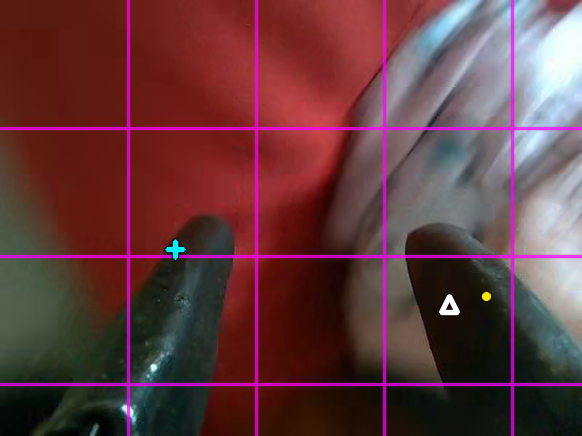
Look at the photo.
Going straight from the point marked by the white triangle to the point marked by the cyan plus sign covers six centimetres.
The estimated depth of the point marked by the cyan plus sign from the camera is eight centimetres.
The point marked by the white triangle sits eight centimetres from the camera.
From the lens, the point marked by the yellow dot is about seven centimetres away.
